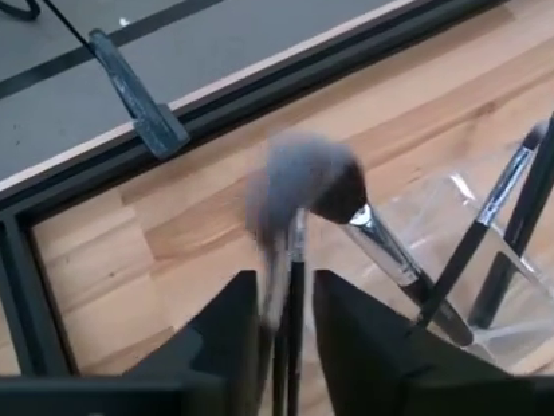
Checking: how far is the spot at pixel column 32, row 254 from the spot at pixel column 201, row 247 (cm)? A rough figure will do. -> 10
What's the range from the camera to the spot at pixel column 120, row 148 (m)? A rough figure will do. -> 0.26
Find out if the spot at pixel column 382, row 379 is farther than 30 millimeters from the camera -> Yes.
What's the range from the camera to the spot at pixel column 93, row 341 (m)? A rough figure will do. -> 0.23
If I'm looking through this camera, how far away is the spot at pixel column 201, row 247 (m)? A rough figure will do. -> 0.25
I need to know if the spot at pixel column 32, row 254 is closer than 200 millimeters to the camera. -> No.
